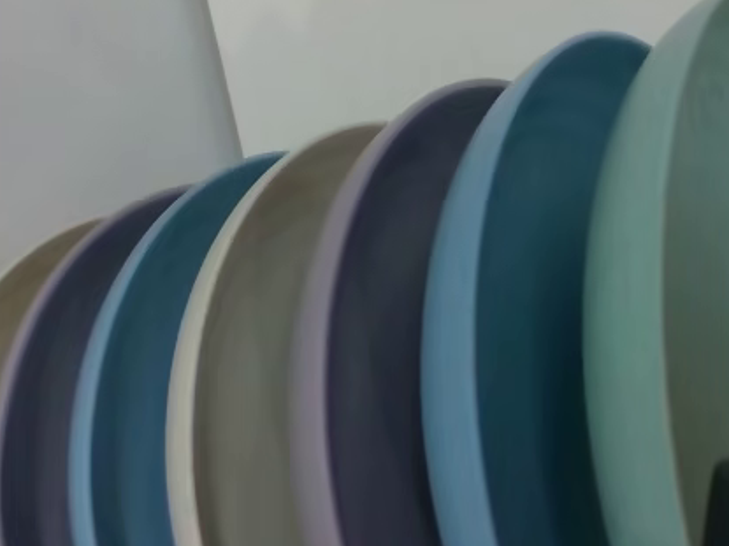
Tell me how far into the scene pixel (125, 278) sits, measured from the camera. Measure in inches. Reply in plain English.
It's roughly 11.4 inches from the lens.

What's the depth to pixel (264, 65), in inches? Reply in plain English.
About 18.2 inches from the camera.

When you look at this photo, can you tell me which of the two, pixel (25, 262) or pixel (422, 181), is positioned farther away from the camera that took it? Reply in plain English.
Pixel (25, 262) lies farther out.

